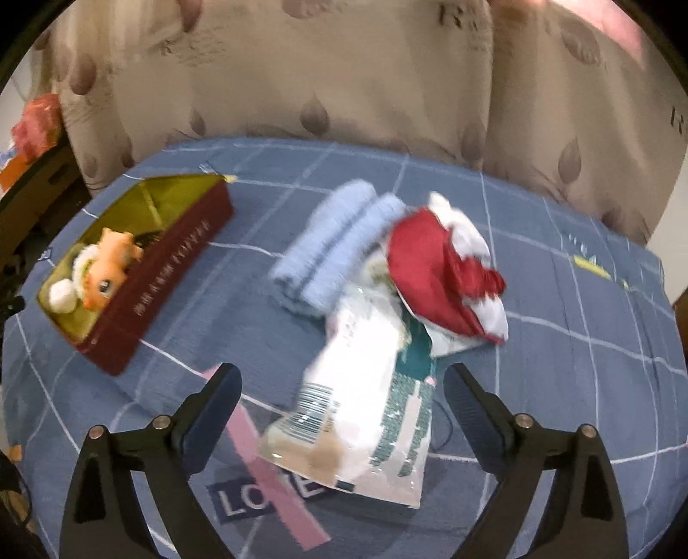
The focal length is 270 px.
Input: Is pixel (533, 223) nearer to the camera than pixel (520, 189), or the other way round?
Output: pixel (533, 223)
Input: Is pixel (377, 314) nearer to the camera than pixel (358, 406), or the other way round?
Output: pixel (358, 406)
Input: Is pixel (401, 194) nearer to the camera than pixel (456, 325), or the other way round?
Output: pixel (456, 325)
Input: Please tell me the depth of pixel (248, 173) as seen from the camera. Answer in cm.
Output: approx. 35.1 cm
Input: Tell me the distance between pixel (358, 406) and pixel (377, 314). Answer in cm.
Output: approx. 6.0 cm
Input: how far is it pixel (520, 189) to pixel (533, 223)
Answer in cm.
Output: approx. 9.9 cm
